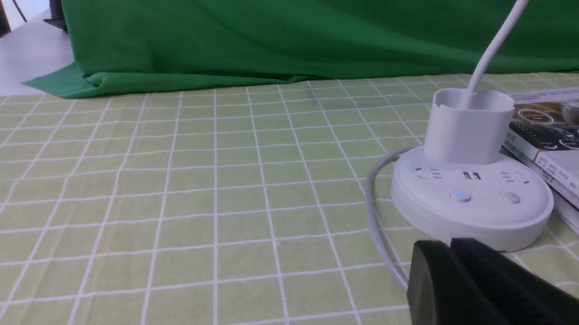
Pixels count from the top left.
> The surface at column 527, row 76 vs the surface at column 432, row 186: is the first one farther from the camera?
yep
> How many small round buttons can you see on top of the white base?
There are two small round buttons on the base.
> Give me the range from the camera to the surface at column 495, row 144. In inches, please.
14.8 inches
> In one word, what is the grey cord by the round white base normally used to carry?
Electricity
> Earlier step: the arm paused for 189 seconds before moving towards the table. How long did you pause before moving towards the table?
189 seconds
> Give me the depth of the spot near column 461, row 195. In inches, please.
13.4 inches
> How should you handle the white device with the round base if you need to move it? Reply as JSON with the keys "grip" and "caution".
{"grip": "hold it by the sturdy base, not the thin neck", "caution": "move it slowly and avoid pulling on the cord"}
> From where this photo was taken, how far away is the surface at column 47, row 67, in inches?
27.1 inches
